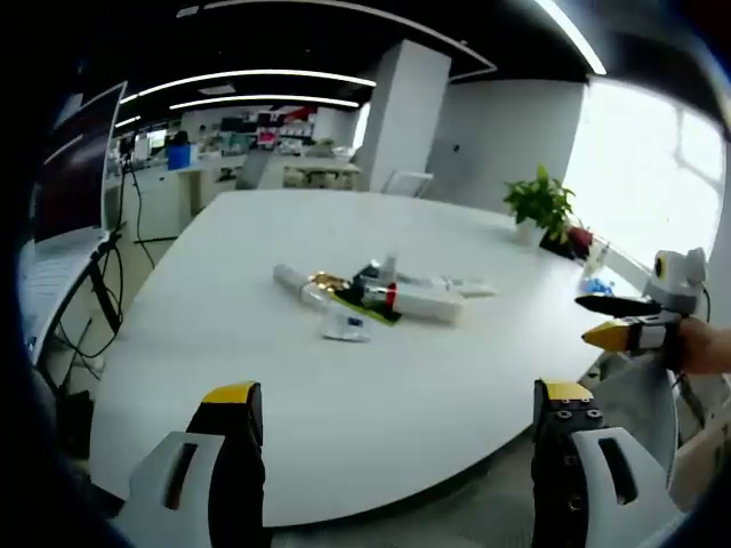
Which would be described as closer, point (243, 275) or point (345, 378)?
point (345, 378)

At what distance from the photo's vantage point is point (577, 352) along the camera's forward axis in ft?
1.208

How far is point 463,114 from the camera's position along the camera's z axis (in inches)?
103.34

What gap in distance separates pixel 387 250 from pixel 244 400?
1.740 feet

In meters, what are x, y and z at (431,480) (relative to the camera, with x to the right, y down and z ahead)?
(0.039, 0.187, 0.169)

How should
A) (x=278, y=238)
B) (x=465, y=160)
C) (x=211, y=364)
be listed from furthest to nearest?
(x=465, y=160) > (x=278, y=238) > (x=211, y=364)

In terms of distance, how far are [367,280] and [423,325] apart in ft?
0.465

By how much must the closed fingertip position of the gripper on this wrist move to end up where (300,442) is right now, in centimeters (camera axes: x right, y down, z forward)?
(-8.1, 10.2, 5.7)

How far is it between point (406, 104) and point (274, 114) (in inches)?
116.89

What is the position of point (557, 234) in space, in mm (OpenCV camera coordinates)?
(772, -216, 901)

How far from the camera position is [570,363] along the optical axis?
1.106ft

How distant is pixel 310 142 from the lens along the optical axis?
5028 mm

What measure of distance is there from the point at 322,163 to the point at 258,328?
8.428 ft

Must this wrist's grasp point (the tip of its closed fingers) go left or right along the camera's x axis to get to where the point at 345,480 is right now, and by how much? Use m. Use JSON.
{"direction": "left", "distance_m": 0.036}

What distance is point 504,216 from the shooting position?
61.45 inches

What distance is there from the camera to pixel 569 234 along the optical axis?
1.126 meters

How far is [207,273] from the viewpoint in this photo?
364mm

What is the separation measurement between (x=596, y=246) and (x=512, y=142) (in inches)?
65.23

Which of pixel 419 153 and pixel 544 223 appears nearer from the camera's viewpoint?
pixel 544 223

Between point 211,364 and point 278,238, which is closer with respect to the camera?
point 211,364

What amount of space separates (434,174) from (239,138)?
13.449 feet

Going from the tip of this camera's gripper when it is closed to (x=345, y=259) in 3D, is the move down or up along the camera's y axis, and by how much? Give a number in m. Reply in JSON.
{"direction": "up", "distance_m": 0.097}

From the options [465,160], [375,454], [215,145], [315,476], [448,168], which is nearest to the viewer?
[315,476]

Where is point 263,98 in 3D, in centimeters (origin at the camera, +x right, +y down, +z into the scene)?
(-292.0, -423.5, 381.9)

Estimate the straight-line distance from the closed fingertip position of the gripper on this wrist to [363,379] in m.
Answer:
0.158

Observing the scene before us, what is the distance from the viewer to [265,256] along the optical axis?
0.459 metres

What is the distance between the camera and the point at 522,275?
64.6 centimetres
